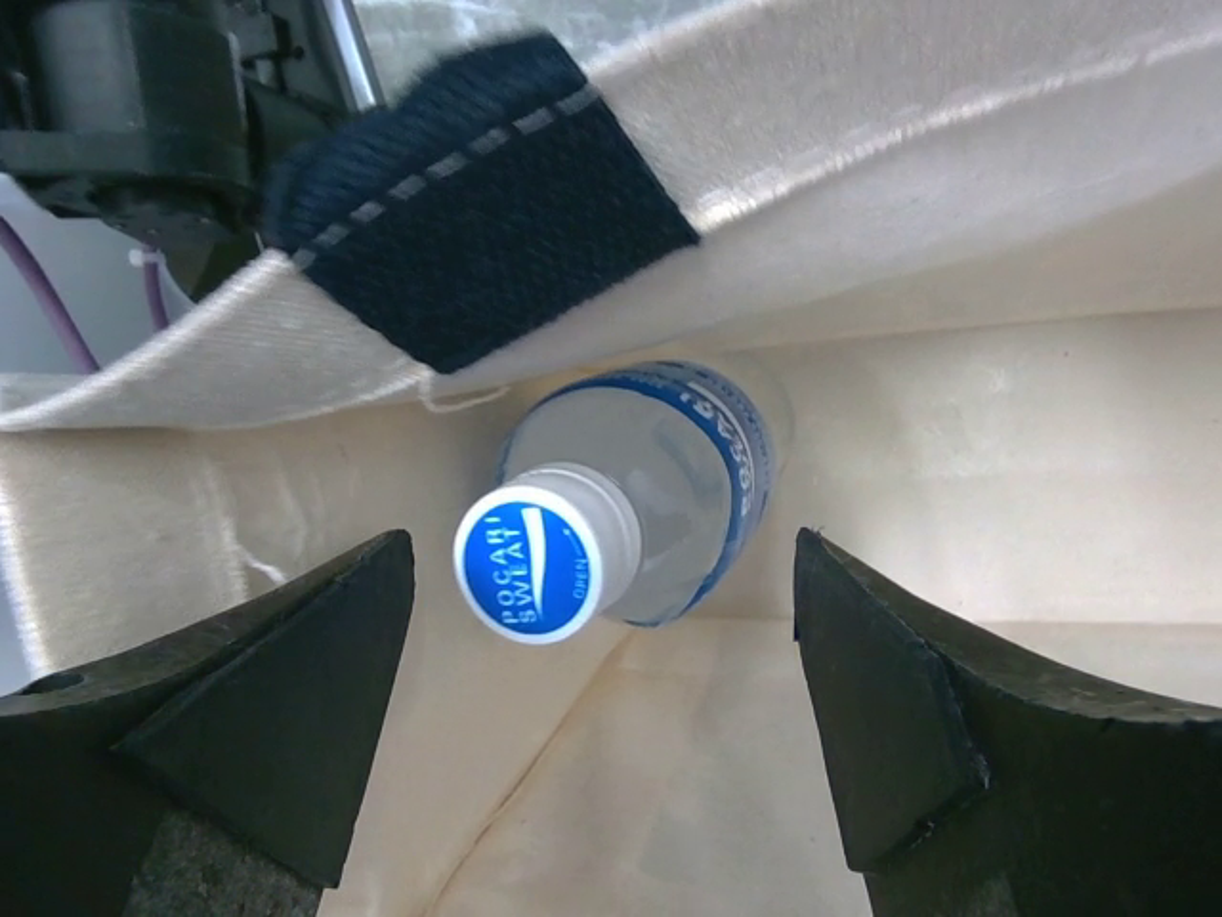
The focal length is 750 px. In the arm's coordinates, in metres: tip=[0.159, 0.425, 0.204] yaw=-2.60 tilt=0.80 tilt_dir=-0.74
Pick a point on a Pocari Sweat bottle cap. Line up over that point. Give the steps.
Pocari Sweat bottle cap: at (548, 545)
Spot straight below the gripper: (598, 547)
Gap right in the image ≈ -0.001 m
Gap up in the image ≈ 0.005 m
Image right, in the arm's axes = (cos(yaw), sin(yaw)) = (cos(-2.60), sin(-2.60)) = (-0.857, -0.516)
Image up, in the arm's axes = (-sin(yaw), cos(yaw)) = (0.516, -0.857)
Move = gap right × image right + gap up × image up = -0.001 × (-0.857, -0.516) + 0.005 × (0.516, -0.857) = (0.003, -0.004) m
New position = tip + move = (0.159, 0.425) + (0.003, -0.004) = (0.162, 0.421) m
Length of the move = √(0.003² + (-0.004)²) = 0.005 m
Lined up before the move (within 0.02 m)? 0.005 < 0.02, so yes
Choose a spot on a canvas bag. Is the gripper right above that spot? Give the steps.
Canvas bag: at (888, 172)
Spot straight below the gripper: (598, 547)
Gap right in the image ≈ 0.052 m
Gap up in the image ≈ 0.059 m
Image right, in the arm's axes = (cos(yaw), sin(yaw)) = (cos(-2.60), sin(-2.60)) = (-0.857, -0.516)
Image up, in the arm's axes = (-sin(yaw), cos(yaw)) = (0.516, -0.857)
Move = gap right × image right + gap up × image up = 0.052 × (-0.857, -0.516) + 0.059 × (0.516, -0.857) = (-0.014, -0.077) m
New position = tip + move = (0.159, 0.425) + (-0.014, -0.077) = (0.145, 0.348) m
Length of the move = √((-0.014)² + (-0.077)²) = 0.078 m
Lined up (within 0.02 m)? 0.078 ≥ 0.02, so no
